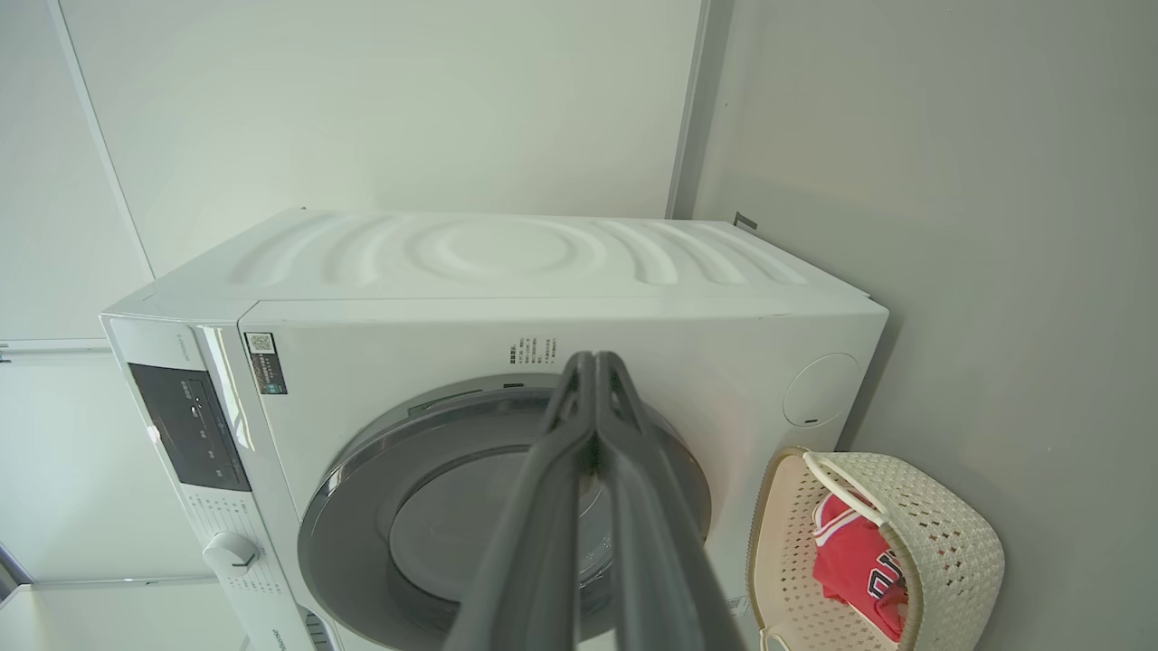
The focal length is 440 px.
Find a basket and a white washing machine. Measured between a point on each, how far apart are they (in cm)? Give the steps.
Basket: at (943, 541), depth ≈ 39.1 cm
White washing machine: at (344, 353), depth ≈ 41.4 cm
Gap across the image ≈ 57.9 cm
Depth gap = 41.4 - 39.1 = 2.3 cm
Straight-line distance = √(gap across the image² + depth gap²) = √(57.9² + 2.3²) = 57.9 cm
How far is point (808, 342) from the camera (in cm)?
46.4
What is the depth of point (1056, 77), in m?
0.364
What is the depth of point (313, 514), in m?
0.434
